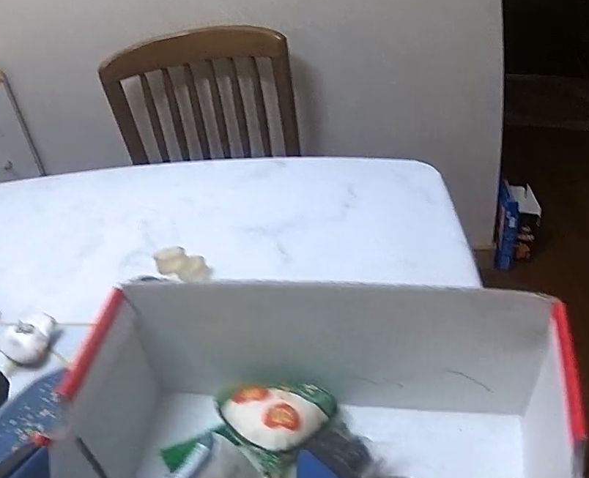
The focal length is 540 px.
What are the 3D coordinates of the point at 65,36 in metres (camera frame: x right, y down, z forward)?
(-0.553, -0.543, 1.252)

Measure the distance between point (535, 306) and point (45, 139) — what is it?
4.767 feet

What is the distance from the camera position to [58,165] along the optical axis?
148.2 cm

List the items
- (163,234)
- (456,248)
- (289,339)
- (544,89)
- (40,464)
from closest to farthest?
(40,464) → (289,339) → (456,248) → (163,234) → (544,89)

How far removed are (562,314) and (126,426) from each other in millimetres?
283

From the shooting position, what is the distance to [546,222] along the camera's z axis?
1770 millimetres

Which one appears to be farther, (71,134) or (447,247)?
(71,134)

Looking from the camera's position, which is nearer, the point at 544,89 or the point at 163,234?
the point at 163,234

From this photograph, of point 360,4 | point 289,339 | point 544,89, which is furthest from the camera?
point 544,89

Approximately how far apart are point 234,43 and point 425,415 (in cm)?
101.6

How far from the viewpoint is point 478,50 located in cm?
123.2

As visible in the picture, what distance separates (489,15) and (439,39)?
0.466ft

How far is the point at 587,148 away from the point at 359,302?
230.2 cm

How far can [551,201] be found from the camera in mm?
1869

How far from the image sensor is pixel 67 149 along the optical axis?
4.766 ft

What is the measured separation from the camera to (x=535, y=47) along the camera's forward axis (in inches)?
101.91

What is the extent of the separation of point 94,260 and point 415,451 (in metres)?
0.386

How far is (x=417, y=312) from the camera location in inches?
12.54

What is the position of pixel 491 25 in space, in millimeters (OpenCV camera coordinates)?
(489, -517, 1190)

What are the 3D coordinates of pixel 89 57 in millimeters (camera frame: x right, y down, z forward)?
(-501, -485, 1287)

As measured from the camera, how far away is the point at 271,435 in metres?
0.308

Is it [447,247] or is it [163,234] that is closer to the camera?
[447,247]

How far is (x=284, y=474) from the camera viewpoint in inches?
11.85
